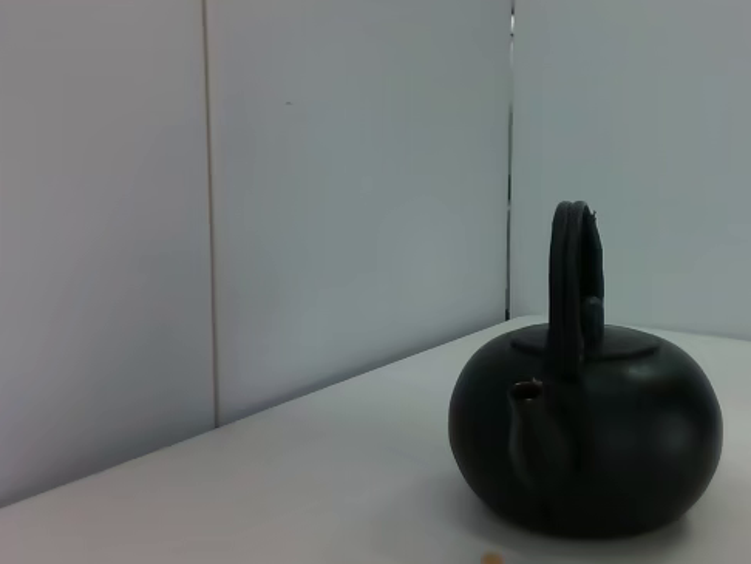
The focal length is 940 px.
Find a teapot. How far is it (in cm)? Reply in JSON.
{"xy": [586, 427], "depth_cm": 40.0}
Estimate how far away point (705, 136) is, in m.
0.843
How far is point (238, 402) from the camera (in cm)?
65.2
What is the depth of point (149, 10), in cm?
55.3
